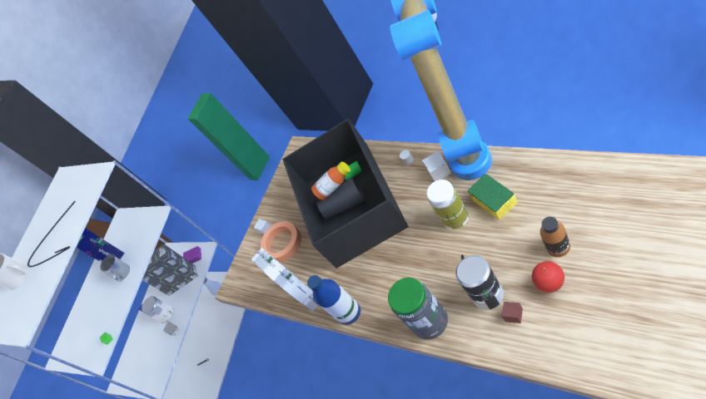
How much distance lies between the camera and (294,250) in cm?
152.8

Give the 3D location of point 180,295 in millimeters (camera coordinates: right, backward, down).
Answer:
(-710, -2500, 395)

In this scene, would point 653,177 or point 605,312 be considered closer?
point 605,312

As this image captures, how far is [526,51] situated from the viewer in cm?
280.3

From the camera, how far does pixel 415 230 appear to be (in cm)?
141.3

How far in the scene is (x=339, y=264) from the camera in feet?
4.746

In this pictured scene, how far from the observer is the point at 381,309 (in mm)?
1342

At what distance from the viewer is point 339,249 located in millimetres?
1405

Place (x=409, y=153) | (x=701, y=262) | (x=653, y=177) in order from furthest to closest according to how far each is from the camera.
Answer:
(x=409, y=153), (x=653, y=177), (x=701, y=262)

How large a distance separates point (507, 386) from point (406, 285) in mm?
1076

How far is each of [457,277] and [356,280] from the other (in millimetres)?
313

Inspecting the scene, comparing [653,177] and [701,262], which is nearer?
[701,262]

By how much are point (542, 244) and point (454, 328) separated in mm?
252

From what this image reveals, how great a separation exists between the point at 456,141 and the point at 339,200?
12.72 inches

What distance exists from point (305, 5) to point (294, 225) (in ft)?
4.568

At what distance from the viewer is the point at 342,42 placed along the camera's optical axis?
2.870 m

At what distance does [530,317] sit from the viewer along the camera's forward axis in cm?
118.8

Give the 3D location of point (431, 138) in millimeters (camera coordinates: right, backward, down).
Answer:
(359, -2774, -279)

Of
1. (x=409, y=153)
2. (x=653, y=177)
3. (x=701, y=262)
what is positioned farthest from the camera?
(x=409, y=153)

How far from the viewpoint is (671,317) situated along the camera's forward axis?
3.539ft

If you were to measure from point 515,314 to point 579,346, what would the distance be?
0.125 m

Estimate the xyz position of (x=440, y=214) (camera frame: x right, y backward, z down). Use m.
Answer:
(0.190, -1.318, 0.032)
